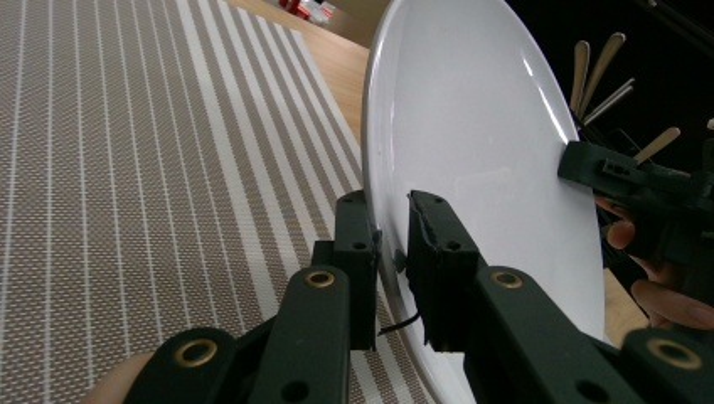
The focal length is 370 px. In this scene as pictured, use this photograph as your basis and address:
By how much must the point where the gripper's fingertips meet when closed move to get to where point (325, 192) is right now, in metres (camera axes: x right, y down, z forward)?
(-0.034, -0.015, 0.176)

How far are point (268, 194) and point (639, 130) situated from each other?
1.30 metres

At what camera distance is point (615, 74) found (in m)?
1.18

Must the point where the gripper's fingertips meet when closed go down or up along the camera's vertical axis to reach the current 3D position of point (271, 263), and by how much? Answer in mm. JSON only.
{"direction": "down", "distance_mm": 29}

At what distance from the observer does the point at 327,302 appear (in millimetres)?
62

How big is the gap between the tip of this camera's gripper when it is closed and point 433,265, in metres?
0.04

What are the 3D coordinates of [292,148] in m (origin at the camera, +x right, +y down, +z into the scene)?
(-0.052, -0.043, 0.299)

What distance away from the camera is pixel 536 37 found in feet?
4.60

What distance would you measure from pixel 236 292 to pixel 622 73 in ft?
4.66

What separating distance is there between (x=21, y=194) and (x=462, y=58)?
0.21 m

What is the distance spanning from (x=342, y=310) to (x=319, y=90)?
1.180 feet

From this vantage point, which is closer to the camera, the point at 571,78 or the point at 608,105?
the point at 608,105

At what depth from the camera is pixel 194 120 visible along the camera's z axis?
252 millimetres

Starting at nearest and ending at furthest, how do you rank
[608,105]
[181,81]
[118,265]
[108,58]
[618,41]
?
[118,265] → [108,58] → [181,81] → [618,41] → [608,105]

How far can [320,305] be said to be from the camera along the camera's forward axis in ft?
0.20

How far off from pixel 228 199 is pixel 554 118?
21.1 centimetres

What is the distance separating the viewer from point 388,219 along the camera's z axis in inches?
3.82

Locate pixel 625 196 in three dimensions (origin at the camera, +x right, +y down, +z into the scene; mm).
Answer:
(160, -3, 215)

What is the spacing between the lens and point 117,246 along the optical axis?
0.17 meters

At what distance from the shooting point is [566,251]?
0.635 feet

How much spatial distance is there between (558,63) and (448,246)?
1.54m

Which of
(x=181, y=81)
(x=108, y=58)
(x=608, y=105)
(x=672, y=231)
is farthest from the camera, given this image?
(x=608, y=105)

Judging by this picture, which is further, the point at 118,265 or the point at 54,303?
the point at 118,265

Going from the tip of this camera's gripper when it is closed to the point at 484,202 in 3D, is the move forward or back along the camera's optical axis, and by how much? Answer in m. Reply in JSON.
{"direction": "forward", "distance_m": 0.065}

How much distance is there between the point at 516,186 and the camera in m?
0.20

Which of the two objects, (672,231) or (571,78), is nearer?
(672,231)

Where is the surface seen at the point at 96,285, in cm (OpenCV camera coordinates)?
(-11.3, 3.6, 15.7)
